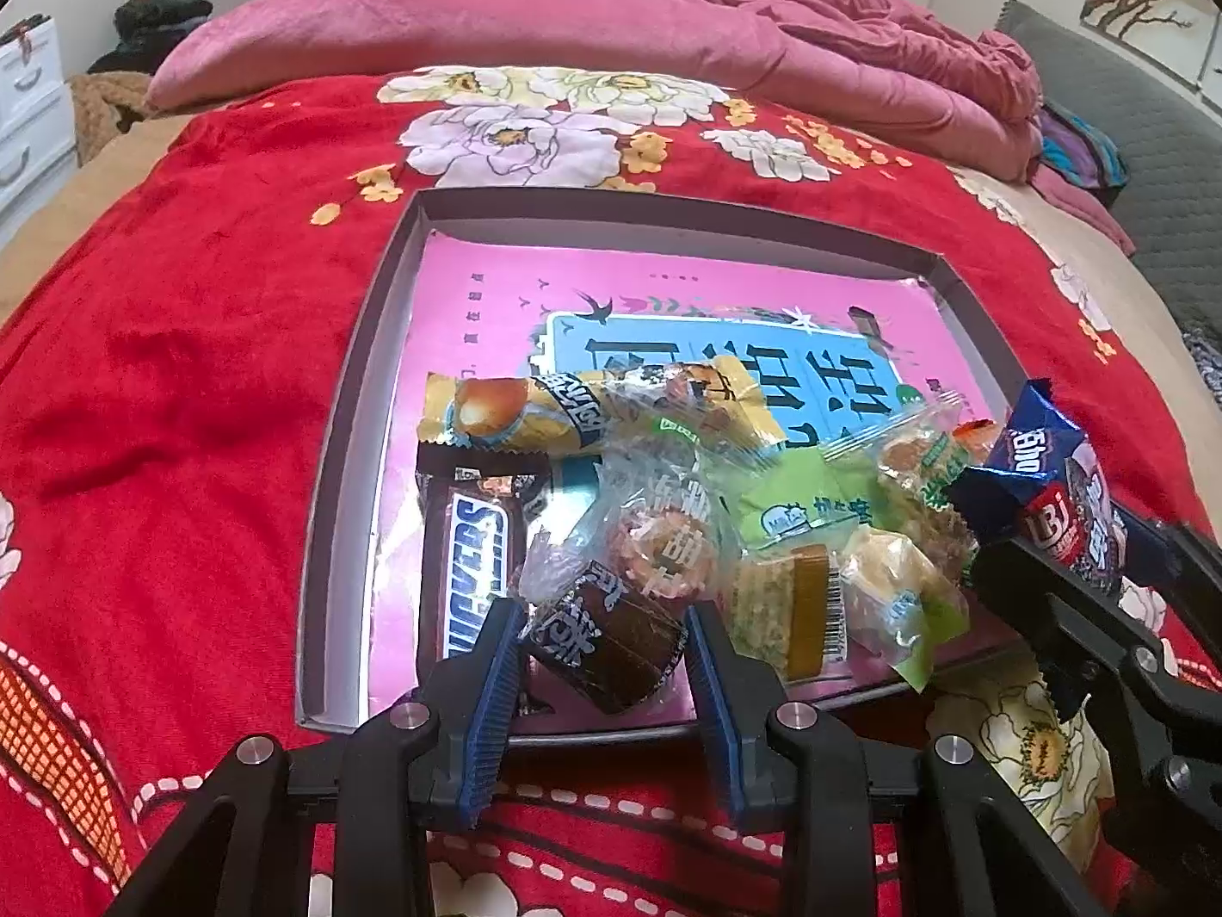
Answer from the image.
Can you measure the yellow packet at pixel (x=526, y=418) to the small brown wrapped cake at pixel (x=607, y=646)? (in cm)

7.7

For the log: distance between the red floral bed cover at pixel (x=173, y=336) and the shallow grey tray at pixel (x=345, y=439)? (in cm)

12.0

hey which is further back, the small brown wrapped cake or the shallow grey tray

shallow grey tray

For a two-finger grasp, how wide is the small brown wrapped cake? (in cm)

2.8

